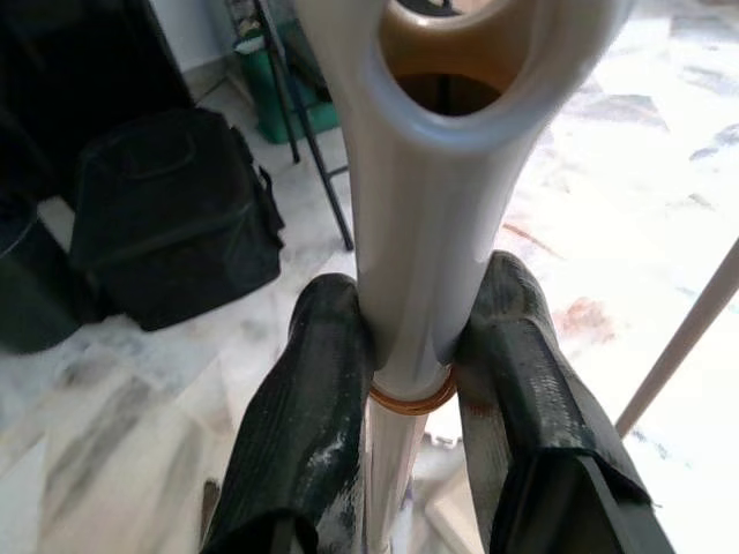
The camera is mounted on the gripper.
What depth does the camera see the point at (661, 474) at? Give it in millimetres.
Approximately 730 mm.

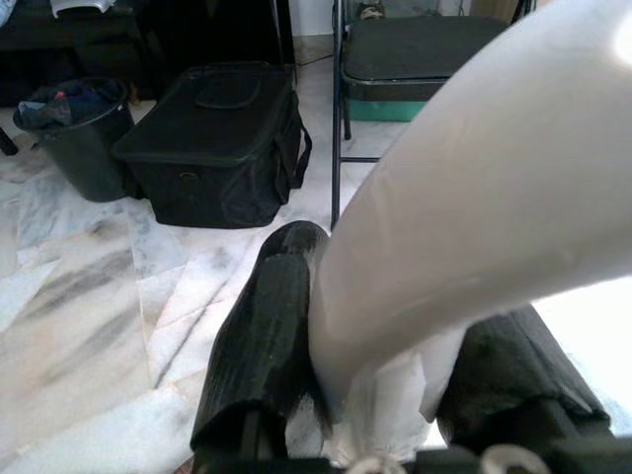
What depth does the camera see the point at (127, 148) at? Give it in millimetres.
Approximately 886 mm.

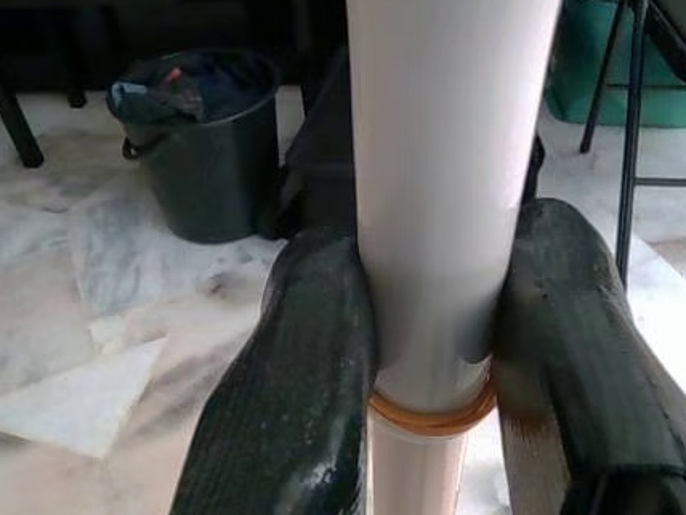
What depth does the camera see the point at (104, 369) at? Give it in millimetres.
Approximately 959 mm.

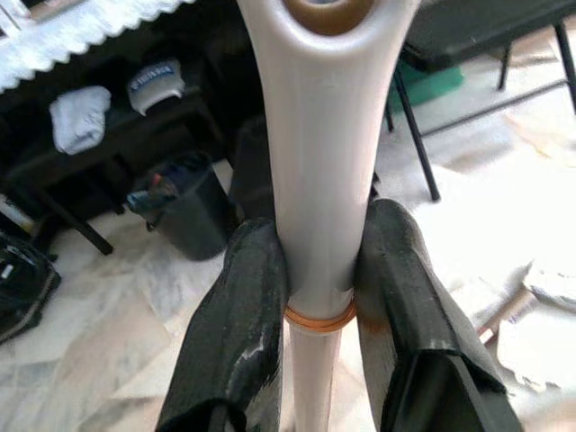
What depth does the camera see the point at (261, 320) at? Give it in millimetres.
Approximately 62 mm.

